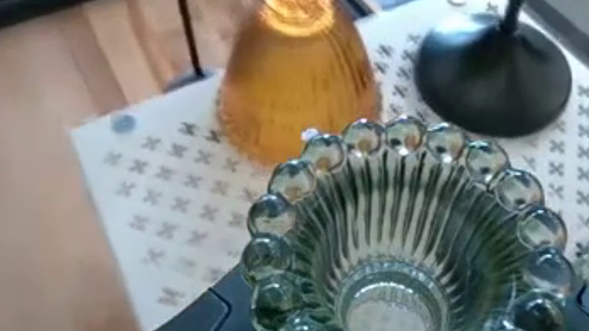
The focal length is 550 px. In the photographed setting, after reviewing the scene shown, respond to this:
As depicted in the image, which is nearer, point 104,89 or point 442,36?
point 442,36

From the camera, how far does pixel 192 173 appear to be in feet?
0.724

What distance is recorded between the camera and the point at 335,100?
8.09 inches

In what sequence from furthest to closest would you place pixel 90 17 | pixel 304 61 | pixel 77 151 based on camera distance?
pixel 90 17 → pixel 77 151 → pixel 304 61

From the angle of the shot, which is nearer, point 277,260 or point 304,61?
point 277,260

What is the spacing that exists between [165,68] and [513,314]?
0.417 meters

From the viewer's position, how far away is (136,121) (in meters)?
0.237

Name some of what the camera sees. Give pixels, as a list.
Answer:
- clear glass holder (396, 274)

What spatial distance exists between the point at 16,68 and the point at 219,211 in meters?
0.327

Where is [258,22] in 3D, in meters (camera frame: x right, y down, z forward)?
(-0.012, -0.051, 0.199)

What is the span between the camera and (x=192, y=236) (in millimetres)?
205

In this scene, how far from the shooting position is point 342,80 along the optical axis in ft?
0.673

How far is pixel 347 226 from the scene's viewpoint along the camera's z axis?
81mm

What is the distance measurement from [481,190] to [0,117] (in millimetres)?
429

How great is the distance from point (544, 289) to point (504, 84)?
0.171 m

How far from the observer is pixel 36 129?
1.375ft

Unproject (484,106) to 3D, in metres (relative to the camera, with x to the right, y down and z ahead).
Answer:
(0.078, -0.024, 0.222)

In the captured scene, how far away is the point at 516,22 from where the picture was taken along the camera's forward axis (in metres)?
0.214
